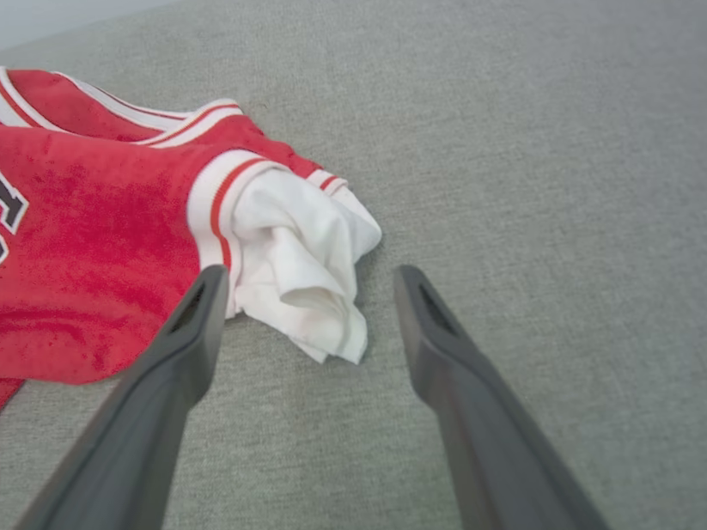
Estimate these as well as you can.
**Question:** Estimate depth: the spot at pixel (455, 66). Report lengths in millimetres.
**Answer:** About 242 millimetres.

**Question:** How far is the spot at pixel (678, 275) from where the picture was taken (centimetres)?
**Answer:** About 16.9 centimetres.

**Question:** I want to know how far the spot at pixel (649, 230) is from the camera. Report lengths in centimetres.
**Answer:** About 18.0 centimetres.

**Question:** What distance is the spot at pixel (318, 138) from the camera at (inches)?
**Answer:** About 8.6 inches.

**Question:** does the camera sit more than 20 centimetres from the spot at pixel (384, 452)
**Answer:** Nope.

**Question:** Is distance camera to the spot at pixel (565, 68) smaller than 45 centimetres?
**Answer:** Yep.

